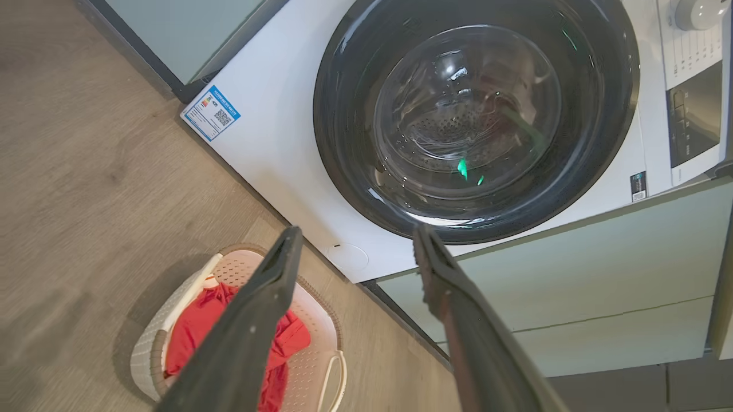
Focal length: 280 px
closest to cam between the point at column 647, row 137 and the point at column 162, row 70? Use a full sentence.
Of the point at column 647, row 137 and the point at column 162, row 70, the one in front from the camera's view is the point at column 647, row 137.

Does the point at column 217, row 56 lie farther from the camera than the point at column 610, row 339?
Nope.

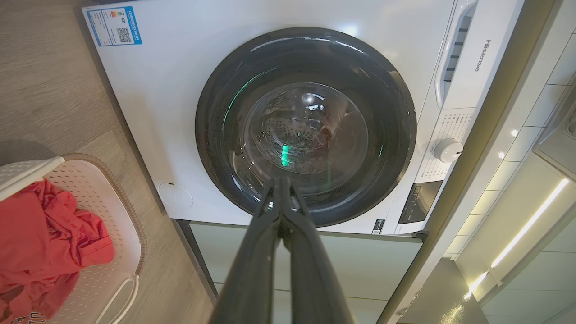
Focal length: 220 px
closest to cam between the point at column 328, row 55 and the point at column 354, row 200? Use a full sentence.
Of the point at column 328, row 55 and the point at column 354, row 200, the one in front from the camera's view is the point at column 328, row 55.

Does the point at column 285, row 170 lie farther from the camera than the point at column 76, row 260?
Yep.

